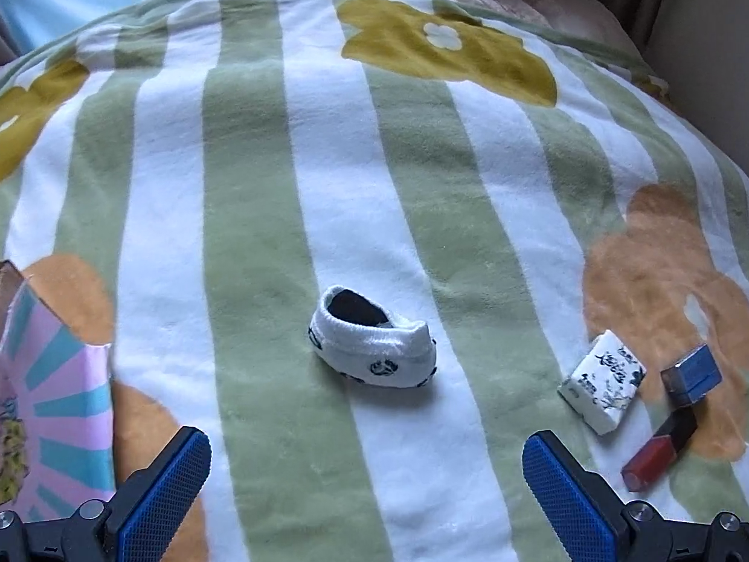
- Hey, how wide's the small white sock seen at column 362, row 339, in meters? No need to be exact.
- 0.04 m.
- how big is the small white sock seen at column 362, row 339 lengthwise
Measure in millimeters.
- 68 mm.
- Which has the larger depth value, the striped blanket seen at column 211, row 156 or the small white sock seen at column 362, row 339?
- The striped blanket.
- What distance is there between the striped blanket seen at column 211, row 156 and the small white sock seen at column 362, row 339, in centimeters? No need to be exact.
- 19 cm.
